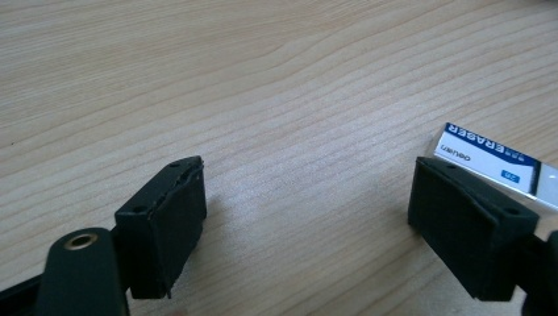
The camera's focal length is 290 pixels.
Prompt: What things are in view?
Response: A blue and white eraser and two black gripper fingers are in view over a wooden surface.

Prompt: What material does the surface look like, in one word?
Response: Wood

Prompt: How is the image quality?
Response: Slightly soft and grainy

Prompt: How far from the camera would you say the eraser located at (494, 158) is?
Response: That's 10.2 centimeters.

